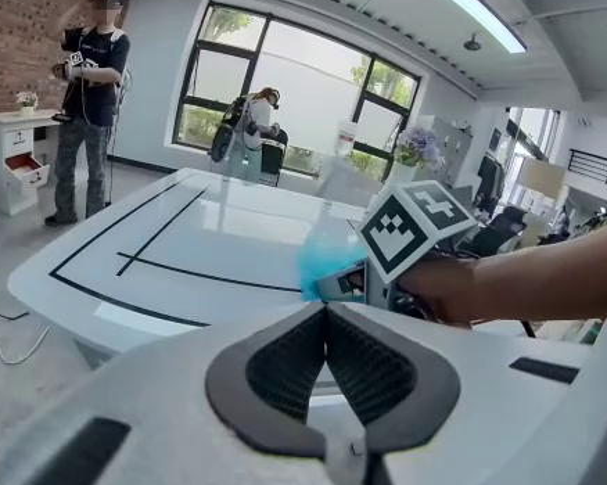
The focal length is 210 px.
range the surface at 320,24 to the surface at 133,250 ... 11 ft
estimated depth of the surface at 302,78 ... 8 ft
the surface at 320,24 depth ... 6 ft
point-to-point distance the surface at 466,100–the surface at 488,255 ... 9 ft
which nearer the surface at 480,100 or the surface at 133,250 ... the surface at 133,250
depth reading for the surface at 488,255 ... 6 ft
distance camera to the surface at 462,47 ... 5 ft
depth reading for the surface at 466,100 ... 8 ft
